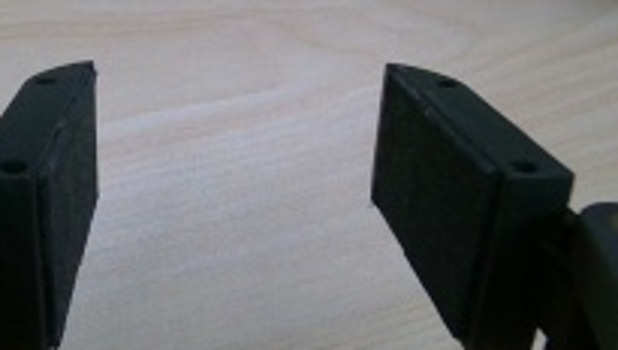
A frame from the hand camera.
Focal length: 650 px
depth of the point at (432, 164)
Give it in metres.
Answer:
Estimated at 0.096 m.
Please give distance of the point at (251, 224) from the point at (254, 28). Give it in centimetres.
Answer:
The distance is about 6.4 cm.
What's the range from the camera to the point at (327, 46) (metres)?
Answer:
0.199 m from the camera.
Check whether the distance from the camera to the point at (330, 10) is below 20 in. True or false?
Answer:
True
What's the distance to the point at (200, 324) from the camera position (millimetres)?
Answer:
Around 151 mm.
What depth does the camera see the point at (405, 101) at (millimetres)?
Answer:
I'd say 104 mm.
